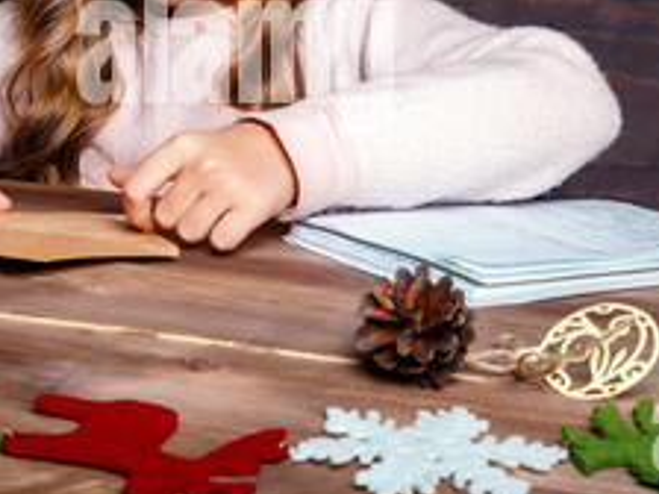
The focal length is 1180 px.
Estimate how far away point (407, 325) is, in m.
0.622
